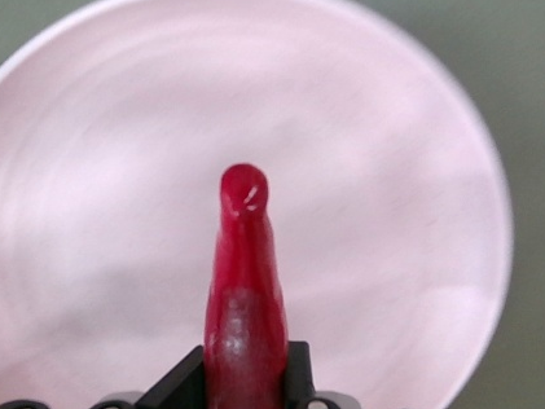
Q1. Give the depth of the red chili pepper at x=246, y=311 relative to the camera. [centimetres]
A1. ~13.5 cm

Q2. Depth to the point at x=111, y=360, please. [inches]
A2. ~8.0 in

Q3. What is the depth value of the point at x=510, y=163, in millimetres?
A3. ~197 mm

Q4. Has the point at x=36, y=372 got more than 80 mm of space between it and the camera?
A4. yes

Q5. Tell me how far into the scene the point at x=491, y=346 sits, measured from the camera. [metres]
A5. ~0.223 m

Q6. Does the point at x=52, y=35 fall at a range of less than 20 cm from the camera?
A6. yes

